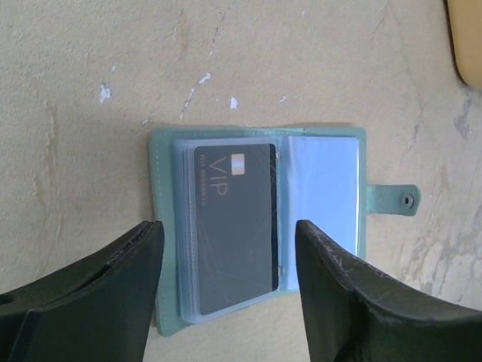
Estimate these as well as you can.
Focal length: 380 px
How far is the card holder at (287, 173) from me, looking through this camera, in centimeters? 22.4 centimeters.
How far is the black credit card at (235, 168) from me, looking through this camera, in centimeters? 20.0 centimeters.
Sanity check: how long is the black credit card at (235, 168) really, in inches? 3.3 inches.
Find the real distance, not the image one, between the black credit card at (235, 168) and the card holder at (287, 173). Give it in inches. 1.5 inches.
